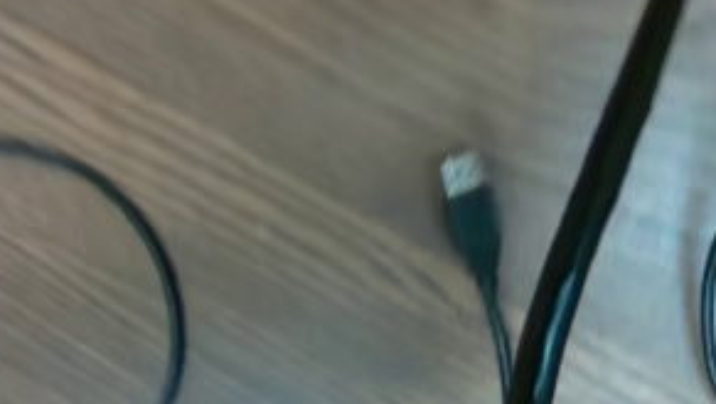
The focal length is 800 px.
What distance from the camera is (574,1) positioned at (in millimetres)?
273

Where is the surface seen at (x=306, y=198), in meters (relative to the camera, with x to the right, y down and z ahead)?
(-0.017, -0.001, 0.297)

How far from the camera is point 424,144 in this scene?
287 mm

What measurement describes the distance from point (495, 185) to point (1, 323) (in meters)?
0.190

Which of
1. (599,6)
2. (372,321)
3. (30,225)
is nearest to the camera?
(599,6)

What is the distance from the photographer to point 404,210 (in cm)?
29.1

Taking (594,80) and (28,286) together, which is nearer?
(594,80)

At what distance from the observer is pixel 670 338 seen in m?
0.274

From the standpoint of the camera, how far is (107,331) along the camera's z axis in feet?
1.040

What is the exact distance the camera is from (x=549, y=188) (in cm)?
27.9

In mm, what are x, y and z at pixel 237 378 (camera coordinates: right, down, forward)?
(-43, 65, 308)

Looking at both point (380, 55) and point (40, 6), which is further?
point (40, 6)

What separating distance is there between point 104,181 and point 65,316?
0.053 meters

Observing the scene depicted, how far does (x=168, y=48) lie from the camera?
30.3 centimetres

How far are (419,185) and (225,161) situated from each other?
0.070m

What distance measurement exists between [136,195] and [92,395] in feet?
0.254

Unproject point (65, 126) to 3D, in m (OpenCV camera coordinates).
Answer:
(-0.102, -0.026, 0.314)

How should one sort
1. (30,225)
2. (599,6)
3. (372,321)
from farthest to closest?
(30,225), (372,321), (599,6)

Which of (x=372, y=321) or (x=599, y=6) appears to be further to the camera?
(x=372, y=321)

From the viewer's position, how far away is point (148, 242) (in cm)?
30.9

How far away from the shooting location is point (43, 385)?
32.4 centimetres

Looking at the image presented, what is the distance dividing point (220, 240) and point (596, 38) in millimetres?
153

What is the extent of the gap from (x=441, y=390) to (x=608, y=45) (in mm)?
138
